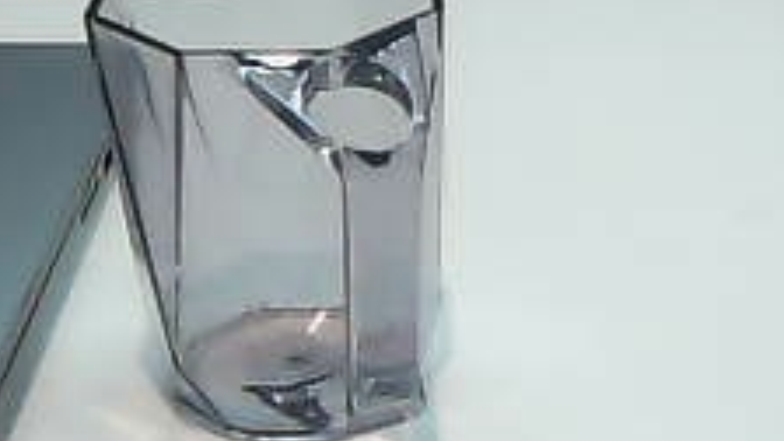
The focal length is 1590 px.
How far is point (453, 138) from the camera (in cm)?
51.8
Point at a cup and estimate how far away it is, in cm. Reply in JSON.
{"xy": [274, 187], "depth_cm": 32.9}
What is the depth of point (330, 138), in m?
0.32
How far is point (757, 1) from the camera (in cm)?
61.4
